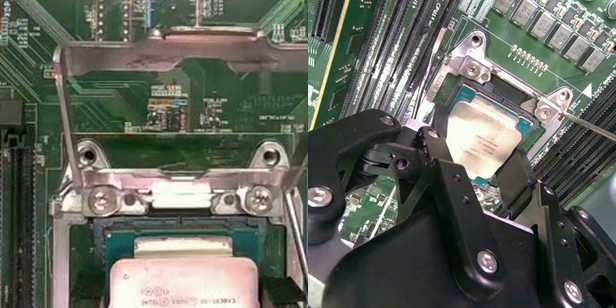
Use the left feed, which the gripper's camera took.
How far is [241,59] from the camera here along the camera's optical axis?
0.16m

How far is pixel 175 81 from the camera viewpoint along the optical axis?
162 mm

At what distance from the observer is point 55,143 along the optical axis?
0.16m

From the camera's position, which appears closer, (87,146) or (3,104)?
(3,104)

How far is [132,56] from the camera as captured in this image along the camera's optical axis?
0.16 metres

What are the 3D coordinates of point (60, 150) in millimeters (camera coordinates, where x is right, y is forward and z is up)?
(-29, 162, 1)

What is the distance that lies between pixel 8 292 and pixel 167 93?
0.253 feet

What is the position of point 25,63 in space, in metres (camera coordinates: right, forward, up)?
(-0.039, 0.159, 0.028)

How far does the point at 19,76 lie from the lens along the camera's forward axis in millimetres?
160

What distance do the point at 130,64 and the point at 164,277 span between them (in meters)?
0.06

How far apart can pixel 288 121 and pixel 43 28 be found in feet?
0.27

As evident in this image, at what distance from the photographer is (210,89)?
162mm

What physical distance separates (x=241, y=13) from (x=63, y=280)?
99 millimetres

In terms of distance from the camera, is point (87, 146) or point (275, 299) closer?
point (275, 299)

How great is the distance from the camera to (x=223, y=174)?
0.530 feet

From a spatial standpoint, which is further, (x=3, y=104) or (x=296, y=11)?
(x=296, y=11)

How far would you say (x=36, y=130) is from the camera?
0.527ft

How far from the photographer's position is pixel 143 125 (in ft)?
0.53

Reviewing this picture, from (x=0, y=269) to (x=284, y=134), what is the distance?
9.6 cm

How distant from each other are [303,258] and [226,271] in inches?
1.08

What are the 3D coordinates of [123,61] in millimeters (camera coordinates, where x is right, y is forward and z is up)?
(-9, 160, 29)
